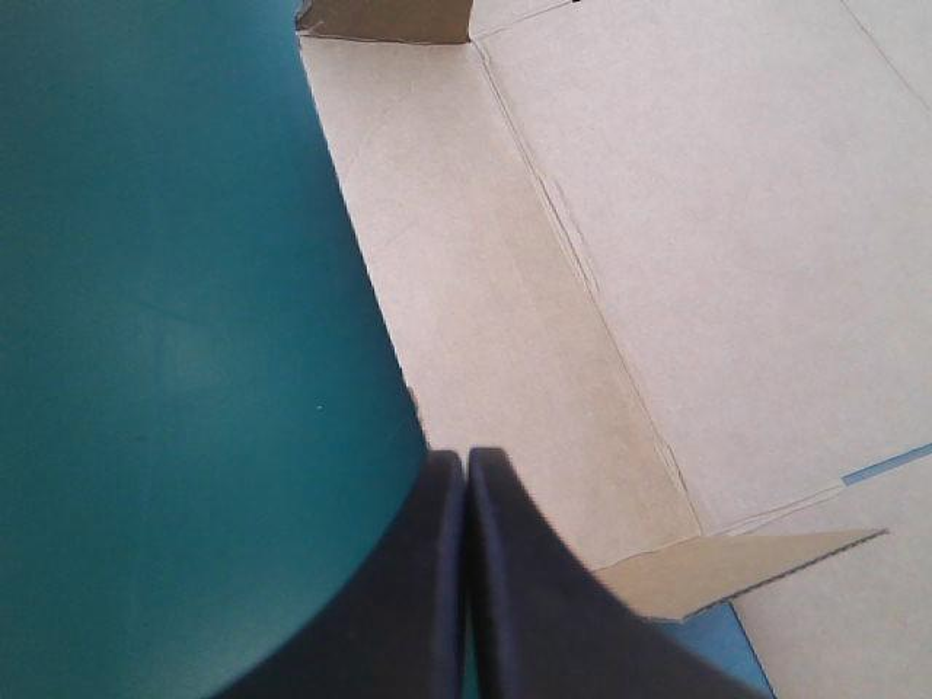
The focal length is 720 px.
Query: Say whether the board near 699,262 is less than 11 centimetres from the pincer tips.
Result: No
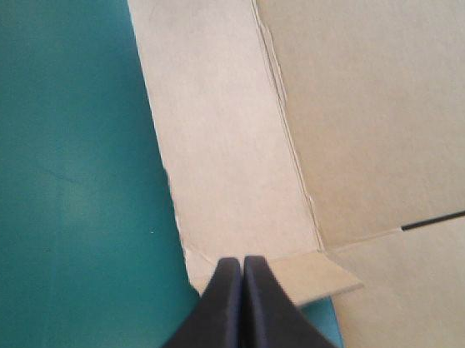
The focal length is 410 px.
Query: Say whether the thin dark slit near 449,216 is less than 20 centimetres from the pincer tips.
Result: No
